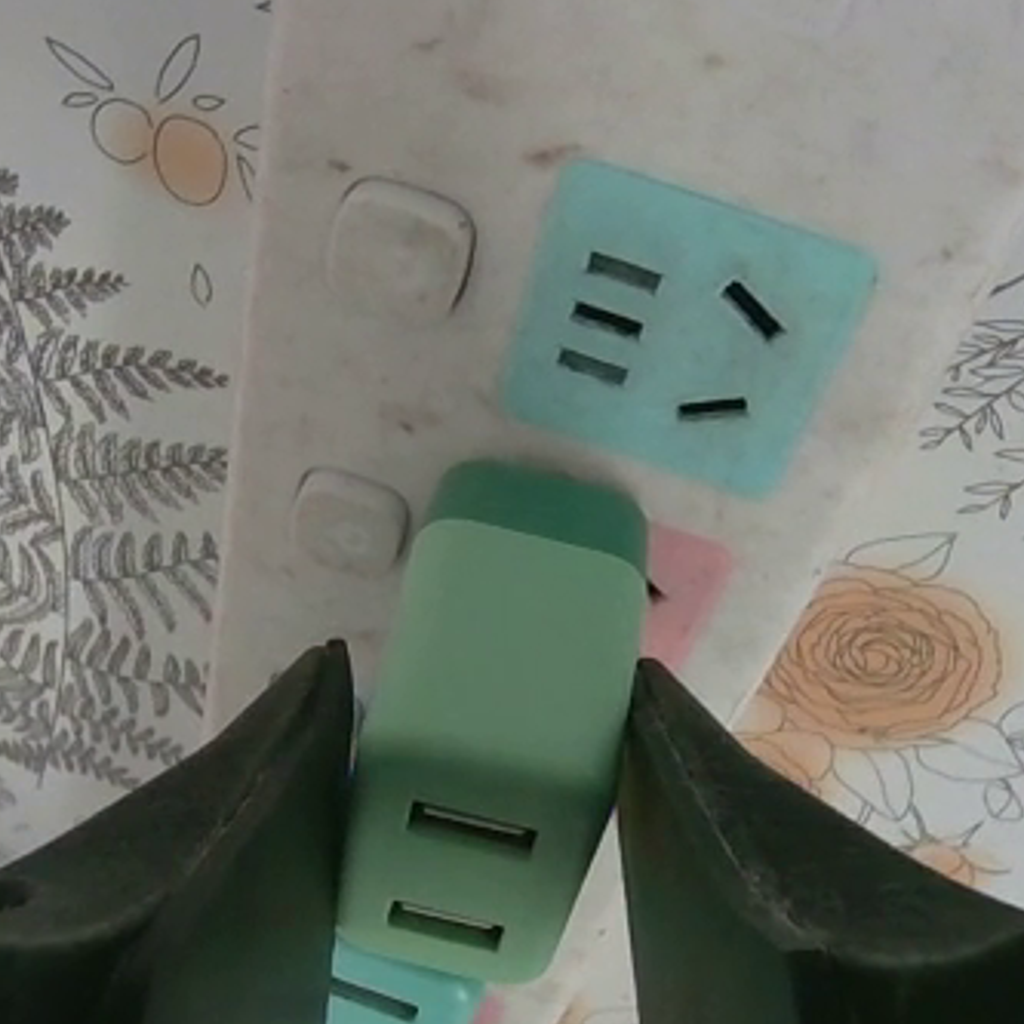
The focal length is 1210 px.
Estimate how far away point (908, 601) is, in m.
0.186
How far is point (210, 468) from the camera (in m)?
0.203
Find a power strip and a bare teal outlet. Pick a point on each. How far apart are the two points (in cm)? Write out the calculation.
Power strip: pixel (671, 106), depth ≈ 11.4 cm
Bare teal outlet: pixel (687, 321), depth ≈ 12.8 cm
Offset across the image ≈ 1.8 cm
Depth offset = 12.8 - 11.4 = 1.4 cm
Distance = √(offset across the image² + depth offset²) = √(1.8² + 1.4²) = 2.3 cm
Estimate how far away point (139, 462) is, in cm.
20.6
